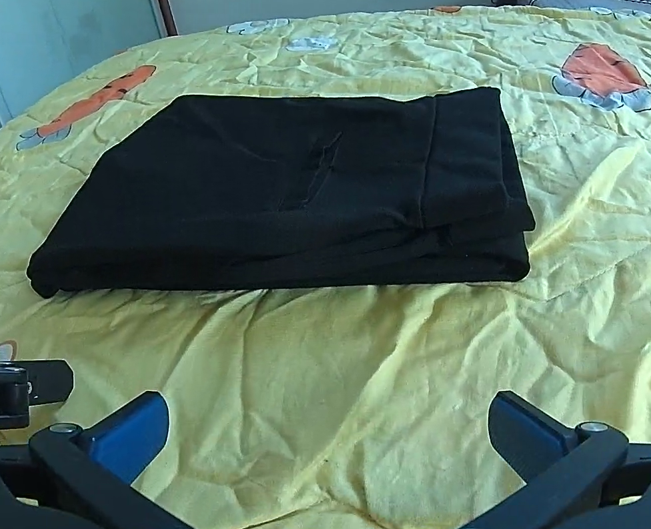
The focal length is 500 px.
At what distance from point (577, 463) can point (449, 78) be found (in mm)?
406

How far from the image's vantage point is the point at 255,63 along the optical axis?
1.848 feet

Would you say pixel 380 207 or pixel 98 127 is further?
pixel 98 127

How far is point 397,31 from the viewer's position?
0.604 m

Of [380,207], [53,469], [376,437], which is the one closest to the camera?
[53,469]

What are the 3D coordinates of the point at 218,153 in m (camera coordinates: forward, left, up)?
(0.324, 0.072, 0.075)

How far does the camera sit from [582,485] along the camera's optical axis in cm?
6.6

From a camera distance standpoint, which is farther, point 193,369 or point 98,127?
point 98,127

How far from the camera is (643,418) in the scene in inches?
6.04

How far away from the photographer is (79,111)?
0.549m

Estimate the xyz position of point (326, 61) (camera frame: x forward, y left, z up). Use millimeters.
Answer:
(521, -1, 224)

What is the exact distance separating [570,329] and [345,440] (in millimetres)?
108

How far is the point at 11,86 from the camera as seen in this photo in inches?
37.08

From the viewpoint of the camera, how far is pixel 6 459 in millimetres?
74

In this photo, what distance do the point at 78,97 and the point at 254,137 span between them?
16.94 inches

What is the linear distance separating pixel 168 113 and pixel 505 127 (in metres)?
0.260

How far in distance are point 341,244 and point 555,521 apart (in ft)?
0.589

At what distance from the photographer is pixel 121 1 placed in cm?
129.2

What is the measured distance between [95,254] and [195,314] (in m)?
0.066

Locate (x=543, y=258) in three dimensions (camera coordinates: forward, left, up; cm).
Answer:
(23.5, -11.0, 0.4)

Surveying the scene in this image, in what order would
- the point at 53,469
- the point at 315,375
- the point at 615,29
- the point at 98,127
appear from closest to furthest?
the point at 53,469 → the point at 315,375 → the point at 98,127 → the point at 615,29

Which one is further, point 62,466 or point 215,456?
point 215,456

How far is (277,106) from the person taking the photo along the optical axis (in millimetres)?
358
